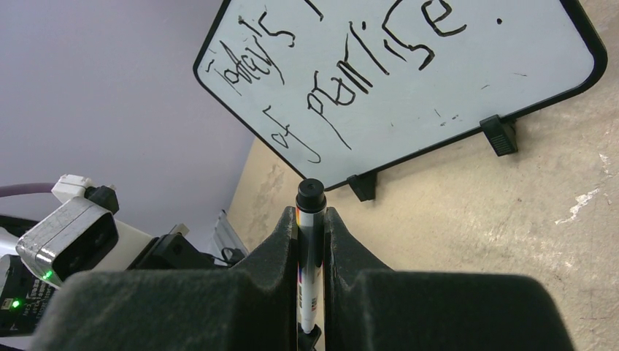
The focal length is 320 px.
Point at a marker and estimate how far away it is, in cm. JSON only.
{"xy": [310, 197], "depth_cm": 10.8}
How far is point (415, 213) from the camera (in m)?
0.301
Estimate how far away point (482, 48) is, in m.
0.199
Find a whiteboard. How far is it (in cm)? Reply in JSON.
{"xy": [360, 80], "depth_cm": 26.1}
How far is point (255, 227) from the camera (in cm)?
61.1
